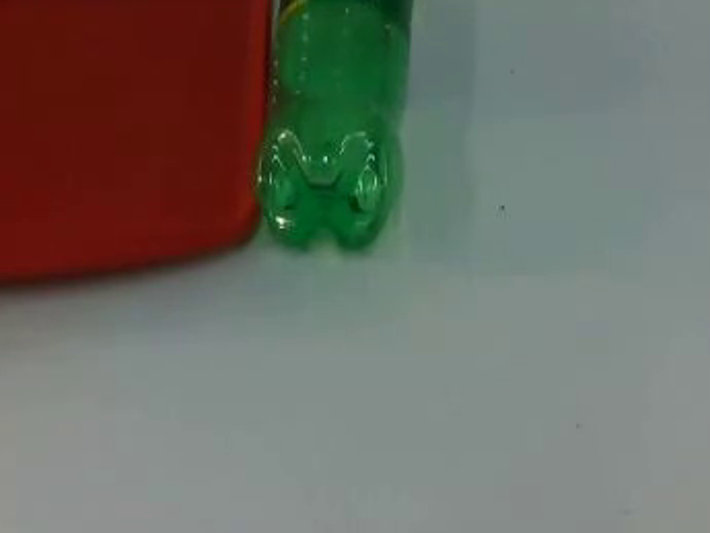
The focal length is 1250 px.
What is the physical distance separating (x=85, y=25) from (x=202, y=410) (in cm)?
24.1

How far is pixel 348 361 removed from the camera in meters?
0.479

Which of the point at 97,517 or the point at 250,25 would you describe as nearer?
the point at 97,517

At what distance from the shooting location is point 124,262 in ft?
1.612

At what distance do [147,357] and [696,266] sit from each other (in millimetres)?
220

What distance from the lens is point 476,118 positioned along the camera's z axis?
56.7 cm

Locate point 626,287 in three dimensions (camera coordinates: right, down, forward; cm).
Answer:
(10.7, 0.8, 50.0)

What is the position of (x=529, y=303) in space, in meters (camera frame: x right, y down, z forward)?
(0.069, 0.015, 0.496)

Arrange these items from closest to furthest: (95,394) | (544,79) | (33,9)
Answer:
(95,394) < (544,79) < (33,9)

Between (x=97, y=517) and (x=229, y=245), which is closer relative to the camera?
(x=97, y=517)

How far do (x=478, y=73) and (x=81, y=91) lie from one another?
18.5 centimetres

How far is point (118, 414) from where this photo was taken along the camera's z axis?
46.6cm

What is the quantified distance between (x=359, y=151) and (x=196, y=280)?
0.086m

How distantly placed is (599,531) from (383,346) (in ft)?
0.354

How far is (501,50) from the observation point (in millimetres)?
598

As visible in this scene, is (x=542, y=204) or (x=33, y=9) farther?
(x=33, y=9)

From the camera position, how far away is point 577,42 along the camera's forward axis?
1.966 feet

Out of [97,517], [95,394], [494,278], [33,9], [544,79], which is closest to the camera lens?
[97,517]

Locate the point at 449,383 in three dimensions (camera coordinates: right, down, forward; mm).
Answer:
(36, 44, 471)

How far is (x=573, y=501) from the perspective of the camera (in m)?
0.437

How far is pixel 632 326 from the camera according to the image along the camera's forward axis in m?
0.487

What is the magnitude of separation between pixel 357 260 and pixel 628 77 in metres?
0.165

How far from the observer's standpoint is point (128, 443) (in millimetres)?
457
